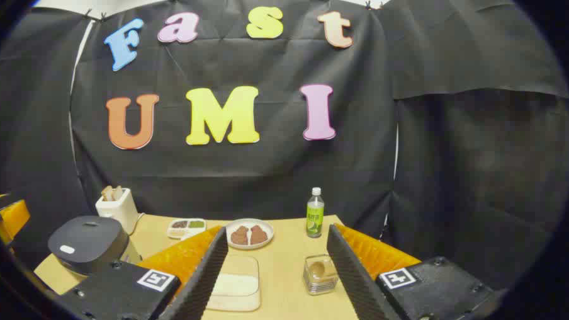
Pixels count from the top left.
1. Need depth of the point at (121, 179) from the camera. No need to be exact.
741 mm.
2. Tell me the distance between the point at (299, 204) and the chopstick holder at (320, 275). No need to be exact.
623 mm.
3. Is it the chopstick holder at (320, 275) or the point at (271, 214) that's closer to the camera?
The chopstick holder at (320, 275).
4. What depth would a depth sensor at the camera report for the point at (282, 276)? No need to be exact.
502 mm.
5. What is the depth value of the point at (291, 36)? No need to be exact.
903 mm.
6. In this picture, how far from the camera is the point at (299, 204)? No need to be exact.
1028 mm.
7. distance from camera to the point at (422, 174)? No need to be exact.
843 mm.
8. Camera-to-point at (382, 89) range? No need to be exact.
965 mm.
